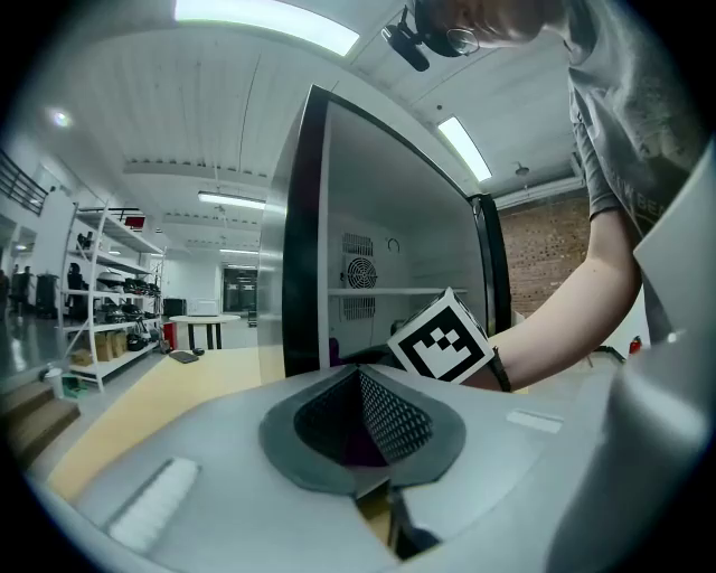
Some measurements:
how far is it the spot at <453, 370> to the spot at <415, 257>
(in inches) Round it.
15 inches
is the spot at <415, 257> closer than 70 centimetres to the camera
yes
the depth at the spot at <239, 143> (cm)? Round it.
142 centimetres
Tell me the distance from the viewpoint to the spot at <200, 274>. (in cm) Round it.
344 centimetres
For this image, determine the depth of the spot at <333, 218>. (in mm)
357 millimetres
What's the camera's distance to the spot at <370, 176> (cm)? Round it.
25 centimetres
